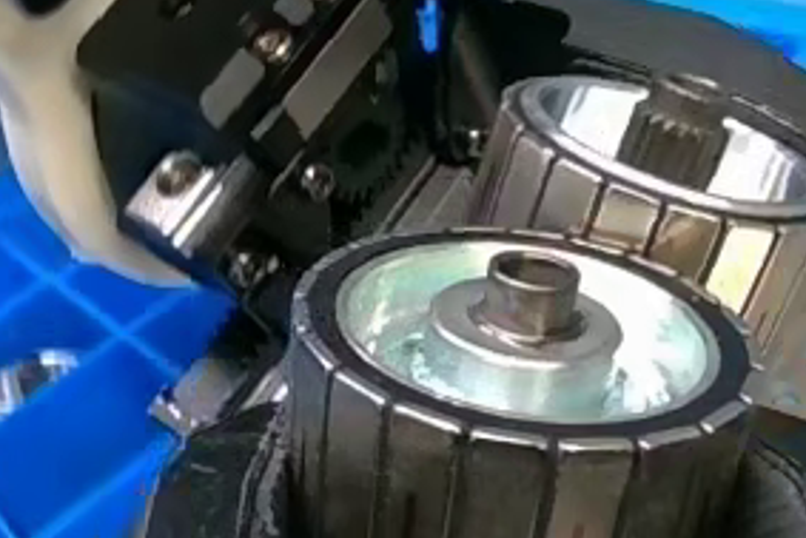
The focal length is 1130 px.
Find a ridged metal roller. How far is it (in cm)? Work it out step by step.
Pixel: (522, 405)
Edges: (292, 432), (734, 476)
Size in the image = √((734 − 292)² + (476 − 432)²) = 444 px
True size ≈ 3.2 cm
Depth = focal length × true size ÷ size in the image = 1130 × 3.2 ÷ 444 = 8.1 cm
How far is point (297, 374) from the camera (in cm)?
8.5
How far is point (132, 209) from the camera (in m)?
0.143
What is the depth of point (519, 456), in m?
0.074
